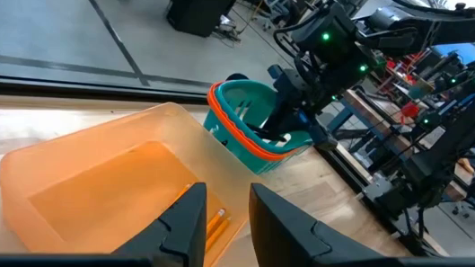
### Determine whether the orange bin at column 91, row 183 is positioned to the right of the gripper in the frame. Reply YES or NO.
NO.

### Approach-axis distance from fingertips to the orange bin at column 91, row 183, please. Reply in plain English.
The remaining forward travel before the fingers are even with the orange bin at column 91, row 183 is 0.202 m.

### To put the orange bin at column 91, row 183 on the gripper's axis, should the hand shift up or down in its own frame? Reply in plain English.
In the gripper's frame, the vertical direction toward the orange bin at column 91, row 183 is down.

